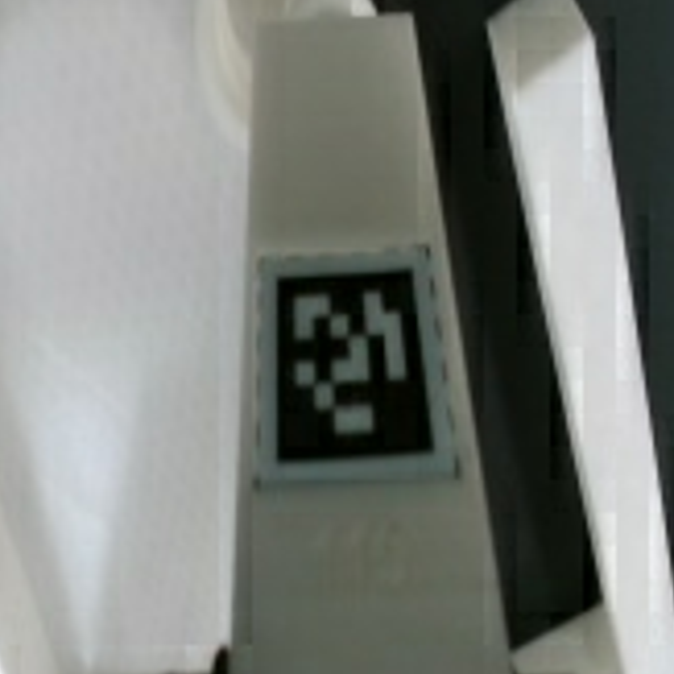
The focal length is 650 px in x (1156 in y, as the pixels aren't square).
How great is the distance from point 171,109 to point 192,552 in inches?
4.03

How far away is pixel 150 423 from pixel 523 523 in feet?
0.470

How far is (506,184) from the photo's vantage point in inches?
8.26

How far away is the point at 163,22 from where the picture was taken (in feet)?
0.612

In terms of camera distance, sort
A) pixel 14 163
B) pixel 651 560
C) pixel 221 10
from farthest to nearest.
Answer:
pixel 651 560 > pixel 14 163 > pixel 221 10

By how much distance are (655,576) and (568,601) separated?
48 millimetres

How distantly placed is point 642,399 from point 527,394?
4.3cm

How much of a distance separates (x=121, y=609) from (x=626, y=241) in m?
0.202

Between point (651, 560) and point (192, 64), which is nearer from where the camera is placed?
point (192, 64)

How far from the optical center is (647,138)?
207 mm

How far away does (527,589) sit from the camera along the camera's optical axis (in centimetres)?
26.7

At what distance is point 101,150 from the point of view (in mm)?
198

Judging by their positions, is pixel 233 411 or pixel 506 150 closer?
pixel 506 150

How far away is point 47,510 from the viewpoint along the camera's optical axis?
0.241 metres

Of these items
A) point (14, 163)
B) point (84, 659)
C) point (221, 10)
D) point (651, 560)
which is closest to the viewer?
point (221, 10)

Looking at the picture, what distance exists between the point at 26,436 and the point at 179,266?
0.070 metres

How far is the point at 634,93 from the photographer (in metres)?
0.202

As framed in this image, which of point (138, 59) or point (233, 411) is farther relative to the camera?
point (233, 411)

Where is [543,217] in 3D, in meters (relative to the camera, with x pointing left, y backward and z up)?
(-0.056, -0.179, 0.018)

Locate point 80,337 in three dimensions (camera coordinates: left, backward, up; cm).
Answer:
(8.6, -21.8, 0.0)

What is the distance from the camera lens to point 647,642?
0.237 meters

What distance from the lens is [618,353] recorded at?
19.5cm

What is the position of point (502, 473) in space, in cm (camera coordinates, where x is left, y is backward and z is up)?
(-6.3, -24.8, -2.9)
